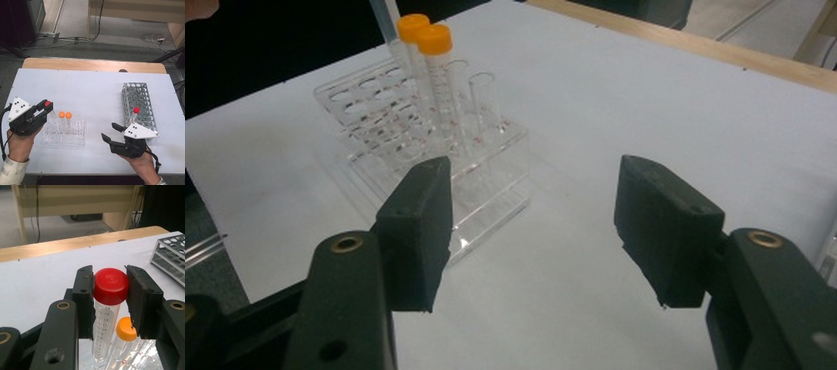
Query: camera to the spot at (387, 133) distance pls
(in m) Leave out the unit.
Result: 0.221
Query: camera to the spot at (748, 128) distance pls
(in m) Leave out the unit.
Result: 0.308
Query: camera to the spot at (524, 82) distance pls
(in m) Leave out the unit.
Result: 0.384
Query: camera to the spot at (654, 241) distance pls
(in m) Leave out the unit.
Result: 0.082
